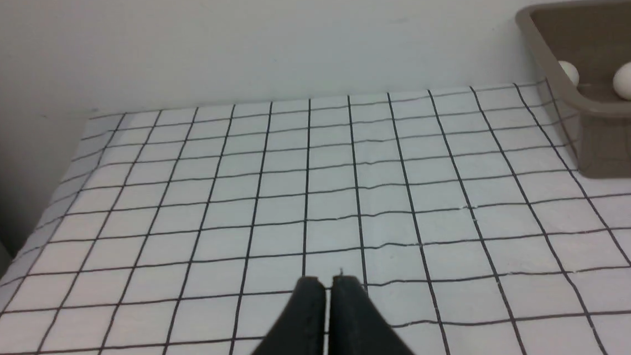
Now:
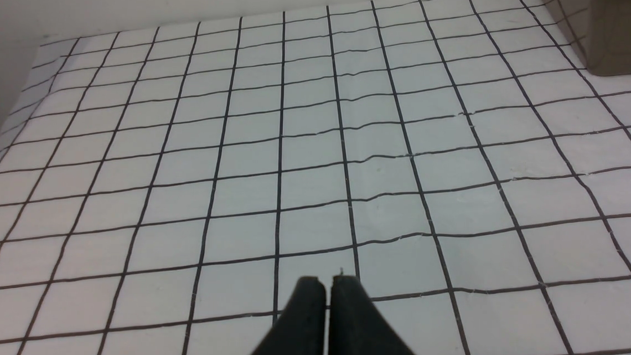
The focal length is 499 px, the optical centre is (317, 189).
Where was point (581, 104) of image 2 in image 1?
[572, 204]
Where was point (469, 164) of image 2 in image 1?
[472, 256]
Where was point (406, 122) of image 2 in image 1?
[417, 212]
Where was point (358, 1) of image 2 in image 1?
[376, 92]
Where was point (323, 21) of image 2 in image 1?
[344, 111]
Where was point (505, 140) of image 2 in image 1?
[504, 235]
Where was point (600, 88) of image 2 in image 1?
[589, 190]
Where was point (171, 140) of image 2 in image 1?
[209, 218]
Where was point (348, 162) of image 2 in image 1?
[365, 248]
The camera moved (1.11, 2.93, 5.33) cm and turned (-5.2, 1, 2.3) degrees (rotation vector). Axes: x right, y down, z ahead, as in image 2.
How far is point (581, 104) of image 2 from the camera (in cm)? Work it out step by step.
Same point in image 1: (572, 204)
Lens distortion: small
Without the rotation = (572, 204) rotated by (5.2, -1, -2.3) degrees = (561, 149)
Parallax in y = 149 − 104 = 45 px
Pixels from centre = 149 − 189 = -40 px
Depth = (focal length × move down − pixels from centre × move ahead) ÷ parallax = (499 × 2.93 − (-40) × 5.33) ÷ 45 = (1462.07 − (-213.2)) ÷ 45 = 1675.27 ÷ 45 = 37.2 cm
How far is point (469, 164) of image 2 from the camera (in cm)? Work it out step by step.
Same point in image 1: (472, 256)
Lens distortion: small
Without the rotation = (472, 256) rotated by (5.2, -1, -2.3) degrees = (463, 204)
Parallax in y = 204 − 164 = 40 px
Pixels from centre = 204 − 189 = 15 px
Depth = (focal length × move down − pixels from centre × move ahead) ÷ parallax = (499 × 2.93 − 15 × 5.33) ÷ 40 = (1462.07 − 79.95) ÷ 40 = 1382.12 ÷ 40 = 34.6 cm
